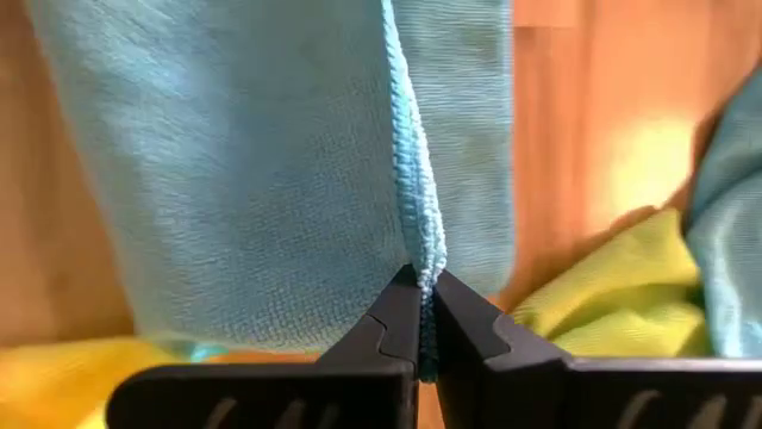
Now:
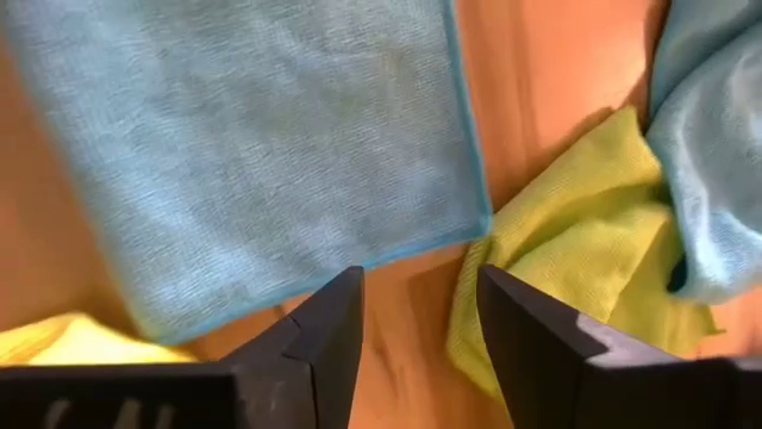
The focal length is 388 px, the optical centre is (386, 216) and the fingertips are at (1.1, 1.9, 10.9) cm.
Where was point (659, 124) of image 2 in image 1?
[698, 229]
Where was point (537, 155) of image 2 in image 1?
[581, 241]
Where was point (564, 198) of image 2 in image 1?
[602, 285]
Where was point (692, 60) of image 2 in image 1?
[735, 175]
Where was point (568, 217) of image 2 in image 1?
[605, 305]
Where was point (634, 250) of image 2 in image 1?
[664, 348]
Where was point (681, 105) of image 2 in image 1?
[721, 215]
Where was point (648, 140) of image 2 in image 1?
[687, 242]
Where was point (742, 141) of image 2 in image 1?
out of view
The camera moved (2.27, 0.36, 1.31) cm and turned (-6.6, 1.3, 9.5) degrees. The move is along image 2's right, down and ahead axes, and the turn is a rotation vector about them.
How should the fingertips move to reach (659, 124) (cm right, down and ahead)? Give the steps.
In image 1: (698, 229)
Lens distortion: small, but the parallax is too slight for a reliable depth
Depth by eye ≈ 20.6 cm
Right of the camera ≈ 14.7 cm
Down from the camera ≈ -4.9 cm
Offset = (right, down, depth) − fingertips = (14.7, -4.9, 20.6) − (1.1, 1.9, 10.9) = (13.6, -6.8, 9.7) cm
Between the fingers? no
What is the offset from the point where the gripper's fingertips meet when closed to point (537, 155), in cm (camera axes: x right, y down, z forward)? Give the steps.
In image 1: (581, 241)
Lens distortion: small
Without the rotation = (581, 241) rotated by (6.6, -1.3, -9.5) degrees = (569, 165)
Parallax in x = 569 − 537 = 32 px
Pixels from centre = 569 − 386 = 183 px
Depth = (focal length × move right − pixels from centre × move ahead) / parallax = (388 × 2.27 − 183 × 1.31) / 32 = (880.76 − 239.73) / 32 = 641.03 / 32 = 20.0 cm
Right of the camera = (x − centre x) × depth / focal length = (537 − 386) × 20.0 / 388 = 7.8 cm
Down from the camera = (y − centre y) × depth / focal length = (155 − 216) × 20.0 / 388 = -3.1 cm
Offset = (right, down, depth) − fingertips = (7.8, -3.1, 20.0) − (1.1, 1.9, 10.9) = (6.7, -5.0, 9.1) cm
Between the fingers? no
